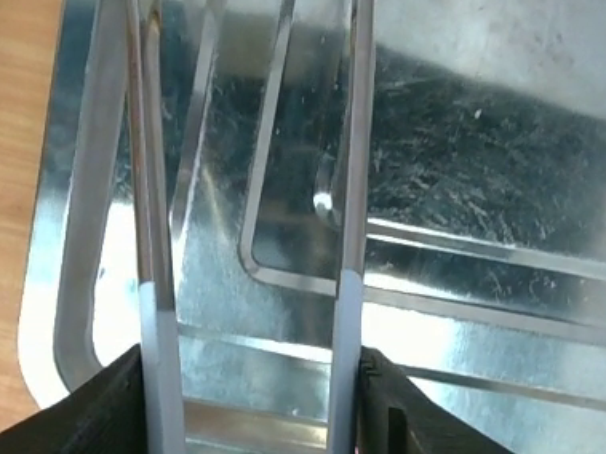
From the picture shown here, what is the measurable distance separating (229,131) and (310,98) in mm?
28

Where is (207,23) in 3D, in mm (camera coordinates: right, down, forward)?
(-30, -64, 219)

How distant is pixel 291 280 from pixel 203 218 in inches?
1.38

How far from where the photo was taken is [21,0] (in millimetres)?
219

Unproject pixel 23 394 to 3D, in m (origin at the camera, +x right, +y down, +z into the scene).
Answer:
(-0.095, 0.057, 0.227)

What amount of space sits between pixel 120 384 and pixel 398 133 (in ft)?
0.443

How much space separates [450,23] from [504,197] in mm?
57

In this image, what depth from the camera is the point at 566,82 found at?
22.2cm

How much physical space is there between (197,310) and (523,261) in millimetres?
108

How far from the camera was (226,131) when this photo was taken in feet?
0.727

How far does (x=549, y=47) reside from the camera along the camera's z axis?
8.69 inches

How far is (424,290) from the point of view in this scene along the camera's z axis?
0.226 metres

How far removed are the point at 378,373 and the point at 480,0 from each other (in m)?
0.142

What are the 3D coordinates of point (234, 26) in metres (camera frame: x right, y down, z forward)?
(-0.022, -0.063, 0.220)

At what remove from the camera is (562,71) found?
0.221 meters

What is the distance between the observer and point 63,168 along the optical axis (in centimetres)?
21.7

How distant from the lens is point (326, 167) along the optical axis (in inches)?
8.76

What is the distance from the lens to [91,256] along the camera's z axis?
0.223m
